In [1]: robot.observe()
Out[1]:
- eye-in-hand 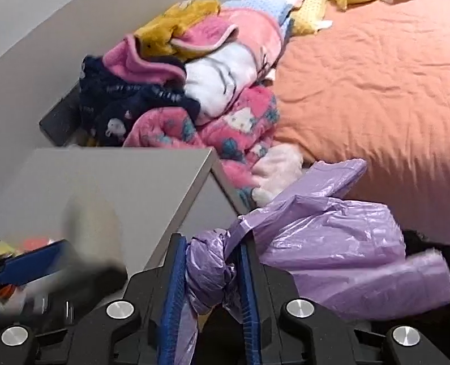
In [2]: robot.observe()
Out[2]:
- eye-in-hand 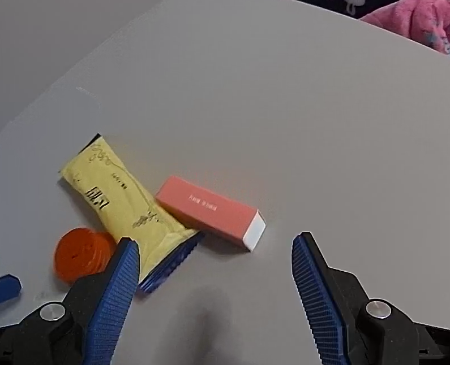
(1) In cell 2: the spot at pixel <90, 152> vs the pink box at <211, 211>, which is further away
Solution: spot at pixel <90, 152>
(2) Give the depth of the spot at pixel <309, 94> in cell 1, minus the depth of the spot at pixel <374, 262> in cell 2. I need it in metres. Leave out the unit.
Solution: 0.729
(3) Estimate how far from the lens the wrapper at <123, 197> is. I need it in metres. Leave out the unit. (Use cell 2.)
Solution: 0.217
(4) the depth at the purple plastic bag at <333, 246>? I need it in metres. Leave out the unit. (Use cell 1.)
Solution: 0.117
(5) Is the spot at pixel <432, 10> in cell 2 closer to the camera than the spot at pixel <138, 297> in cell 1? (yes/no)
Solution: No
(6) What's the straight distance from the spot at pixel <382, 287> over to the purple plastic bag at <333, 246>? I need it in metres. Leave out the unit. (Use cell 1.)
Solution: 0.023
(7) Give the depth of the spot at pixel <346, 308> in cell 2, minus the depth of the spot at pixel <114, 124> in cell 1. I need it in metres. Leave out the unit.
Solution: -0.607
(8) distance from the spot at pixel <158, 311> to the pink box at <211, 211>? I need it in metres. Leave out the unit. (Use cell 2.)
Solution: 0.067
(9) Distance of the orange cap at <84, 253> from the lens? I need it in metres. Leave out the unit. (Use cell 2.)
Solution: 0.190
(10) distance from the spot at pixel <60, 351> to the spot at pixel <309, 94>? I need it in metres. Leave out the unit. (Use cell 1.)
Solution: 0.912
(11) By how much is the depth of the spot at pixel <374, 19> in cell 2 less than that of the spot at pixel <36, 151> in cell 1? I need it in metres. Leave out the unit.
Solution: 0.372
